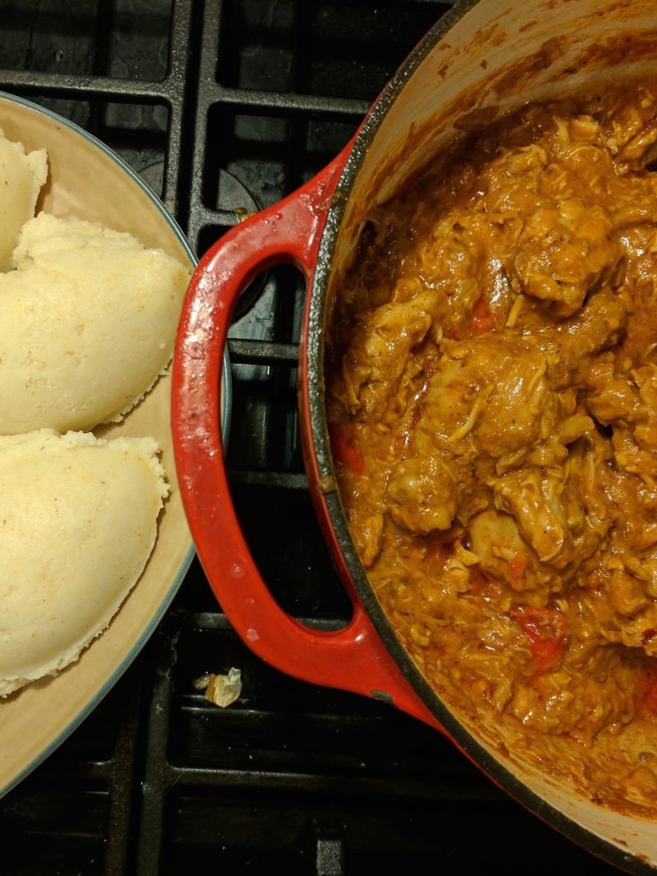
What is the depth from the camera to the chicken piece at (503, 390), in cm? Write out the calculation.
Opposite edges: (421, 403), (575, 404)
Real size across the line of sight ≈ 4.3 cm
Size in the image = √((575 − 421)² + (404 − 403)²) = 154 px
Focal length ≈ 1070 px
Distance from the camera = focal length × real size / size in the image = 1070 × 4.3 / 154 = 29.9 cm
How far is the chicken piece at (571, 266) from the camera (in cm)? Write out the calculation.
Opposite edges: (599, 207), (528, 296)
Real size across the line of sight ≈ 3.2 cm
Size in the image = √((599 − 528)² + (296 − 207)²) = 114 px
Distance from the camera = focal length × real size / size in the image = 1070 × 3.2 / 114 = 30.0 cm
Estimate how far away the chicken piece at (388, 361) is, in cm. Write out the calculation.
Opposite edges: (428, 288), (358, 417)
Real size across the line of sight ≈ 4.2 cm
Size in the image = √((428 − 358)² + (417 − 288)²) = 147 px
Distance from the camera = focal length × real size / size in the image = 1070 × 4.2 / 147 = 30.6 cm
